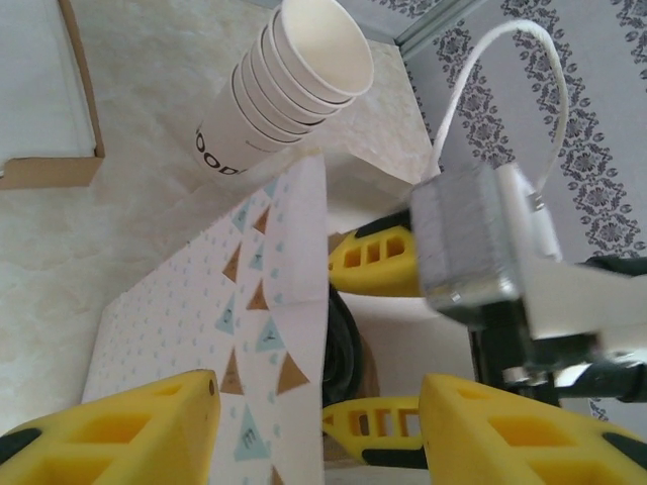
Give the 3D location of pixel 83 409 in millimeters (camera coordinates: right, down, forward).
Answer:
(-41, 29, 70)

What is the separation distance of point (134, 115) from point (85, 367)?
236 millimetres

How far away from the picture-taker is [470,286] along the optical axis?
0.102 metres

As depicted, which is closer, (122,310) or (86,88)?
(122,310)

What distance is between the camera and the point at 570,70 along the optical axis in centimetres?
62.8

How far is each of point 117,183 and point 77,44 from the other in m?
0.113

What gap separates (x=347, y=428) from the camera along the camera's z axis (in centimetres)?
17.1

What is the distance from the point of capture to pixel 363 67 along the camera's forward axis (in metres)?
0.320

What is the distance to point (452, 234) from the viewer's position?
4.29 inches

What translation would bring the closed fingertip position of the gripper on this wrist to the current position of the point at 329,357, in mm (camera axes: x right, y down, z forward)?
(5, 22, 106)

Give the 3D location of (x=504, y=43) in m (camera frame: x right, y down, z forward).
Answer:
(0.331, -0.355, 0.692)

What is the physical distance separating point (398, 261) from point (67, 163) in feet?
0.838

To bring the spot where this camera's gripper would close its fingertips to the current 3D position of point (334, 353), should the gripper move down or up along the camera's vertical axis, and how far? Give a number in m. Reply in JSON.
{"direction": "down", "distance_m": 0.020}

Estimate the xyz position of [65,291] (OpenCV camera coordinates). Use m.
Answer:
(-0.198, 0.036, 0.310)

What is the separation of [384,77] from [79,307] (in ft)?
1.998

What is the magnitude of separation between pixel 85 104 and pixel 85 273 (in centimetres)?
13.5

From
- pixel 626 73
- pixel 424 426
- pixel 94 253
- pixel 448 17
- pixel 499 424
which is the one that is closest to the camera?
pixel 499 424

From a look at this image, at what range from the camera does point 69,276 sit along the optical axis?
315mm

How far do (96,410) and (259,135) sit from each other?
29.6 cm

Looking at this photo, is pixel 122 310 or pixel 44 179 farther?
pixel 44 179

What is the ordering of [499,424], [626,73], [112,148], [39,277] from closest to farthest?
[499,424]
[39,277]
[112,148]
[626,73]

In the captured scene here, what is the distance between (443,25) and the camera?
756mm

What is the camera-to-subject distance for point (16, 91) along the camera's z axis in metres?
0.283

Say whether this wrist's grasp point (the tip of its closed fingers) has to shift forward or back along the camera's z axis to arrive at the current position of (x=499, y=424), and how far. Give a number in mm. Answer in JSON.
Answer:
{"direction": "back", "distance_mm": 24}

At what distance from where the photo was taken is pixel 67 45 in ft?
1.036

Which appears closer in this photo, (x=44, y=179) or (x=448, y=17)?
(x=44, y=179)

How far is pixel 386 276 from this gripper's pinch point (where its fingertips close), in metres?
0.102
